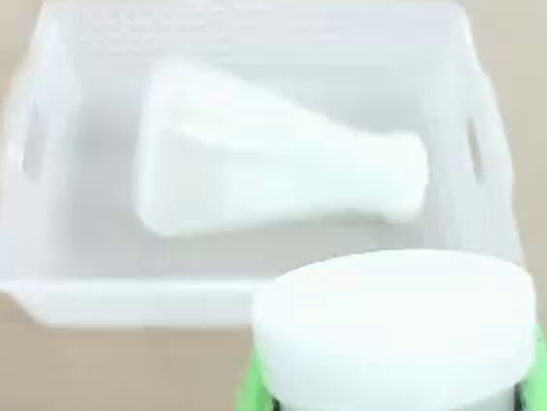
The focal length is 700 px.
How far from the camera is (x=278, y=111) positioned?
0.40m

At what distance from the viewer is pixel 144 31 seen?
1.542 feet

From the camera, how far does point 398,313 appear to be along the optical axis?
116mm

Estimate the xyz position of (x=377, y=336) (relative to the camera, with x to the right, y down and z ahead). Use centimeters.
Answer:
(1.6, 2.1, 11.0)

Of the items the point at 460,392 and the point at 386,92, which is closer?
the point at 460,392

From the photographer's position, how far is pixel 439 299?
12.0 cm

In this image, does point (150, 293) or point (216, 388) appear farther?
point (216, 388)

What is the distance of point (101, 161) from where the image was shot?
18.75 inches

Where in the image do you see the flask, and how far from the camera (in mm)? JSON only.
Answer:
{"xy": [253, 161], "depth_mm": 399}

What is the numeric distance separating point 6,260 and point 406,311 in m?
0.29

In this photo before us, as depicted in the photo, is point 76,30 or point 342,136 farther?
point 76,30

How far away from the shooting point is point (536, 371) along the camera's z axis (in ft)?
0.40

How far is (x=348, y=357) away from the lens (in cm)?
11.0

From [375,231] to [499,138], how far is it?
0.10 m

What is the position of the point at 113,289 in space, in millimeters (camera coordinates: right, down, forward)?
(-82, 42, 351)

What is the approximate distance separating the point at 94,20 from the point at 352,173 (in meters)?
0.21

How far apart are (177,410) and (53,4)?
27.4 cm

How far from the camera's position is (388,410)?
10.9 cm
